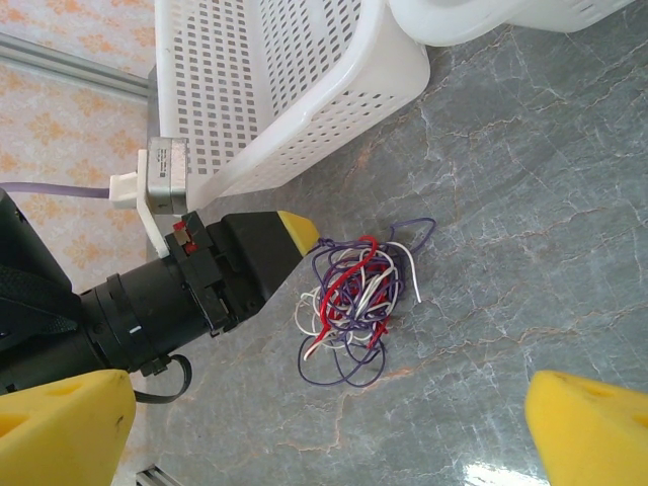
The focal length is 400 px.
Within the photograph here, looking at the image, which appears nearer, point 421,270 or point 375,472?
point 421,270

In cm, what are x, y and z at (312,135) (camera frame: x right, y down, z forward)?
(-1.1, -7.3, 27.7)

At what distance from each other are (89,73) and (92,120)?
0.279ft

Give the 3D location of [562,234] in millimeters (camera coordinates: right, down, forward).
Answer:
(125, -3, 210)

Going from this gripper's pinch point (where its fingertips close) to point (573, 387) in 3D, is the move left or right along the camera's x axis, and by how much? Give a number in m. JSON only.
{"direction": "right", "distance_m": 0.049}

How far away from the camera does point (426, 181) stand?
10.84 inches

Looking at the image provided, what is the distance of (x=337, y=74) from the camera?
192 mm

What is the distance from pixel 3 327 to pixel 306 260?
0.766 feet

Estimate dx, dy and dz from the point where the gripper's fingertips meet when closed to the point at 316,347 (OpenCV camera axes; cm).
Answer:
(-1.1, 5.9, 25.3)

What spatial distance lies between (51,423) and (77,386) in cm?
1.3

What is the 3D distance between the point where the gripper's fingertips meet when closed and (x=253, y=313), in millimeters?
151

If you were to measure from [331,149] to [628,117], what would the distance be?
0.20m

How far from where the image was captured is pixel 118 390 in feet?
0.29

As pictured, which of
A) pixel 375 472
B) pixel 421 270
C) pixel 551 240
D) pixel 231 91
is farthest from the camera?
pixel 231 91

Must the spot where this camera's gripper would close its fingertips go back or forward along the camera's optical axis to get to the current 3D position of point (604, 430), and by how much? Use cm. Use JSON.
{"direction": "back", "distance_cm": 2.5}

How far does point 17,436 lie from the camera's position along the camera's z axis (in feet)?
0.21

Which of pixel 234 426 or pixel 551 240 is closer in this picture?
pixel 551 240

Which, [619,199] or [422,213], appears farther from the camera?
[422,213]

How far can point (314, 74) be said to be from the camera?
36.4 cm

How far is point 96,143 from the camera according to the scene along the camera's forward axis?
73.4cm

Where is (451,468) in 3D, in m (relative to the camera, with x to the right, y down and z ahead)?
(0.078, 0.146, 0.250)

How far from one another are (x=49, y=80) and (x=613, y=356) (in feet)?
2.89

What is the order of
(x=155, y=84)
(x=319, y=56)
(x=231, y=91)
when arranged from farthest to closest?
(x=155, y=84) → (x=231, y=91) → (x=319, y=56)

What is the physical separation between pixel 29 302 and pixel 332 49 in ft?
0.97

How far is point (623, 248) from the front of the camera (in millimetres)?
189

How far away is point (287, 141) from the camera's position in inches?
8.98

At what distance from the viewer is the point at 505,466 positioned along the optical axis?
0.23 meters
